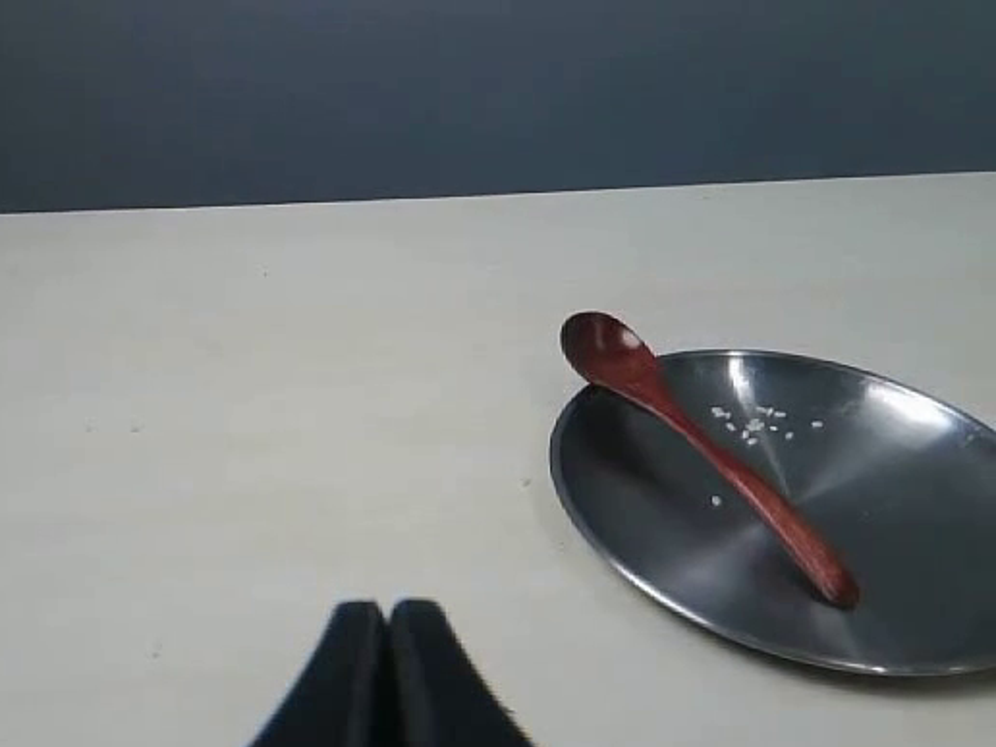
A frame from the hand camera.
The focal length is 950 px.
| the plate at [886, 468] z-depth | 41 cm |
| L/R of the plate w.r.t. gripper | right |
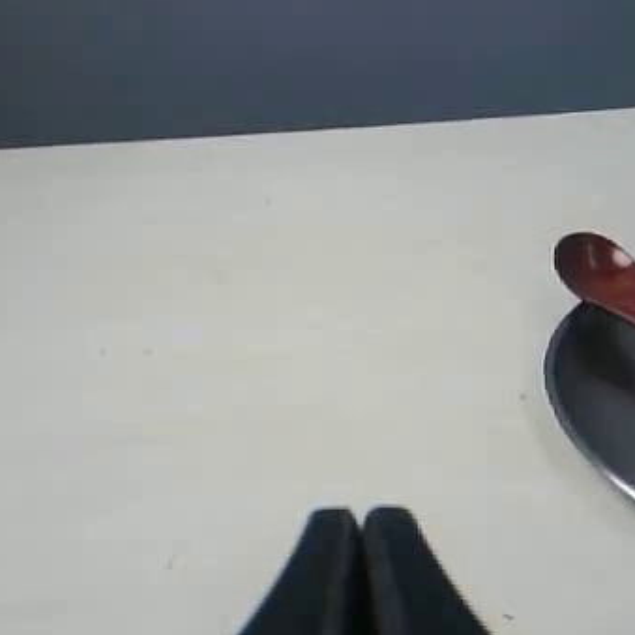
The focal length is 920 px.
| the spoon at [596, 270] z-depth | 45 cm |
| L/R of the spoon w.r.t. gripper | right |
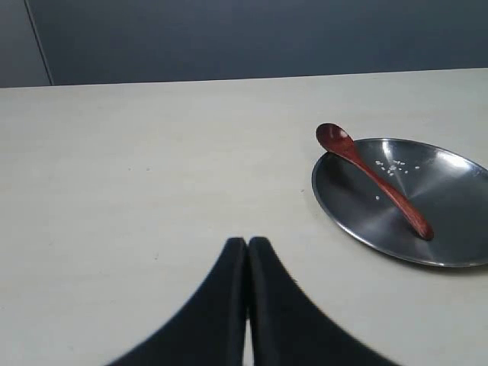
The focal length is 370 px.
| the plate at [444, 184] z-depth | 41 cm |
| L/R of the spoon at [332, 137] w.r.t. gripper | right |
